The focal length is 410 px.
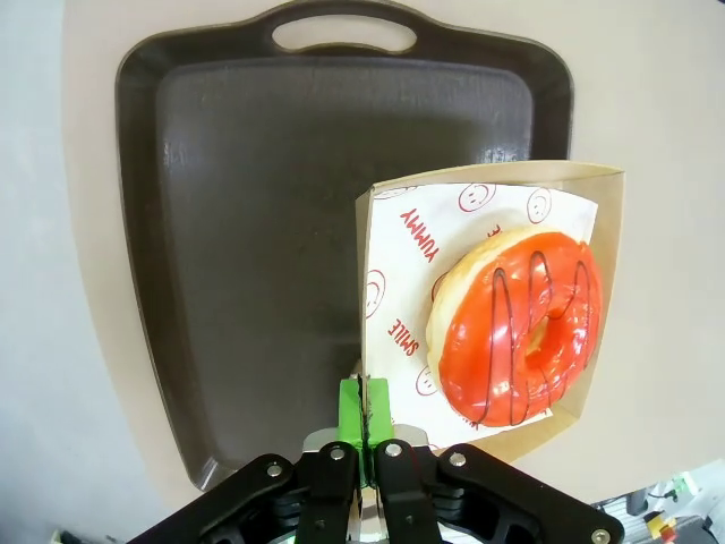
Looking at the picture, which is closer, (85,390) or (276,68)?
(276,68)

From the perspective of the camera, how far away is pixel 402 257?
140 mm

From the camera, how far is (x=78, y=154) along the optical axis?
0.239 m

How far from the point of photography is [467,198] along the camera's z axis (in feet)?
0.462

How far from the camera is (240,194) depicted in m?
0.256

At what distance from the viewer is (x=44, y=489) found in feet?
5.669

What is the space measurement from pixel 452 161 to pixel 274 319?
0.542 feet

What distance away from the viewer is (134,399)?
12.68 inches

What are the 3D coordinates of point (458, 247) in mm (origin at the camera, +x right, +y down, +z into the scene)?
(35, -11, 146)

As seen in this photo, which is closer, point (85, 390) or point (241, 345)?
point (241, 345)

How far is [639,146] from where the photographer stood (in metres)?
0.250

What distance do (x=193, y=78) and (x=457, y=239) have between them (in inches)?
7.77

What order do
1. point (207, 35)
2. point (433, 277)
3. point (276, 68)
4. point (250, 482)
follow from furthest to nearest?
point (276, 68) > point (207, 35) > point (433, 277) > point (250, 482)

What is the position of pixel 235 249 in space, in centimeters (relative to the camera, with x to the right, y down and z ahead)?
(-8.6, -1.9, 27.0)

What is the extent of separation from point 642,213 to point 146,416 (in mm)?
464

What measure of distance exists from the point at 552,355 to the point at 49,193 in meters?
1.490

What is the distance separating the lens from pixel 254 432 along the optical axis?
1.103 feet

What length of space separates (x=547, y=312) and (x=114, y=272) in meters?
0.291

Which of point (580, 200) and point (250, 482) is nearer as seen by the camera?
point (250, 482)

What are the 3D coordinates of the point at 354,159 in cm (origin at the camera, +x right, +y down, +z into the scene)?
(-0.5, -7.4, 25.1)

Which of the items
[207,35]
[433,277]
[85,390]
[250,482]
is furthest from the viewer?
[85,390]

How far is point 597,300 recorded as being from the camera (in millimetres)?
160

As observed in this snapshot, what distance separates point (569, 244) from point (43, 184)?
150.1 centimetres
